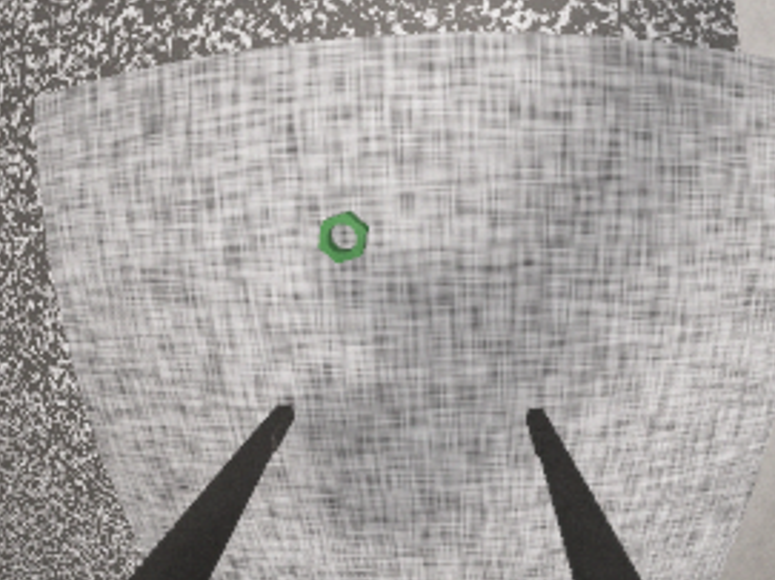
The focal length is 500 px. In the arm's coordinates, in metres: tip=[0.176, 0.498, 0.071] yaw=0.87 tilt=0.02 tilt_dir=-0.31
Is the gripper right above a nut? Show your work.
Nut: pixel (333, 247)
Spot straight below the gripper: (420, 313)
Gap right in the image ~ -0.038 m
Gap up in the image ~ 0.032 m
Image right, in the arm's axes = (cos(yaw), sin(yaw)) = (cos(0.87), sin(0.87)) = (0.645, 0.764)
Image up, in the arm's axes = (-sin(yaw), cos(yaw)) = (-0.764, 0.645)
Move = gap right * image right + gap up * image up = -0.038 * (0.645, 0.764) + 0.032 * (-0.764, 0.645) = (-0.049, -0.008) m
New position = tip + move = (0.176, 0.498) + (-0.049, -0.008) = (0.127, 0.490) m
Distance to move = sqrt((-0.049)**2 + (-0.008)**2) = 0.050 m
Lined up (within 0.02 m)? 0.050 >= 0.02, so no
